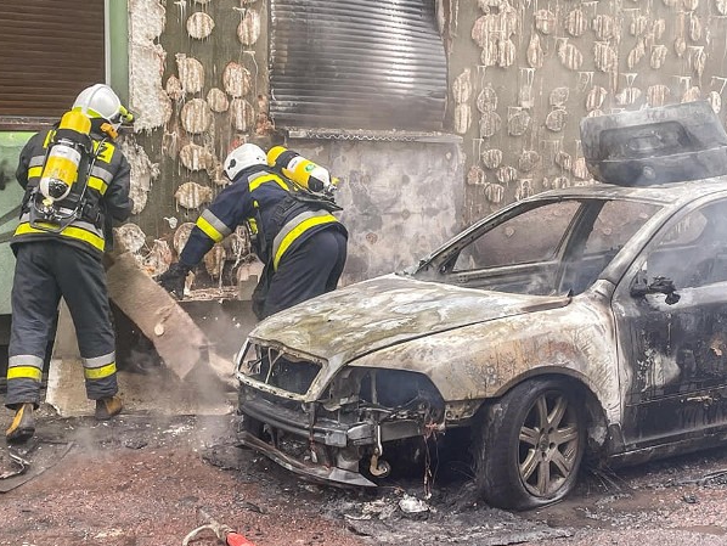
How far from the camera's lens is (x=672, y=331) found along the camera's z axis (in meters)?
4.77

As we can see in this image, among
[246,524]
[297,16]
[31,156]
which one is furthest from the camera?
[297,16]

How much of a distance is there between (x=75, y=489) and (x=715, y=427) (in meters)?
3.37

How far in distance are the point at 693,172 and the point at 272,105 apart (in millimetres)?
3590

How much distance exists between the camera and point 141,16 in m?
7.17

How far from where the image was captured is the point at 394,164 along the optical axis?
8.31m

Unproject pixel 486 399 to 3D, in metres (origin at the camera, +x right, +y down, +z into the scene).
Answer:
(0.57, 0.59, 4.36)

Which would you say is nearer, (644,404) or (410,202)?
(644,404)

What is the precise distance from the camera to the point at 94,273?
19.5 ft

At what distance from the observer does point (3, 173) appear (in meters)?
6.89

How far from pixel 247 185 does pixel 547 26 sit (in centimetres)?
411

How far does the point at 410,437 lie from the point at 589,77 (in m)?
5.93

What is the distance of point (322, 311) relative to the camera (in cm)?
501

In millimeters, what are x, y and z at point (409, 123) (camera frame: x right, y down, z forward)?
(414, -1359, 8527)

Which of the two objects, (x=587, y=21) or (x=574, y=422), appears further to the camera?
(x=587, y=21)

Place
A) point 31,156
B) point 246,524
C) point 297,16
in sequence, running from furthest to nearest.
point 297,16, point 31,156, point 246,524

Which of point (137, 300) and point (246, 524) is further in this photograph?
point (137, 300)

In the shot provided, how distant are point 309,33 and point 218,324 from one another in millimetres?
2546

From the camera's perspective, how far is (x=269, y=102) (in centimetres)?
773

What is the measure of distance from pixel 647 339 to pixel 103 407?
3450 millimetres

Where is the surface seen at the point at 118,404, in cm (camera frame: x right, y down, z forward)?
(-160, 86, 614)

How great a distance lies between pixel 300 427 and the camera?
4.41 m

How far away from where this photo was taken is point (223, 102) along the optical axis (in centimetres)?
750
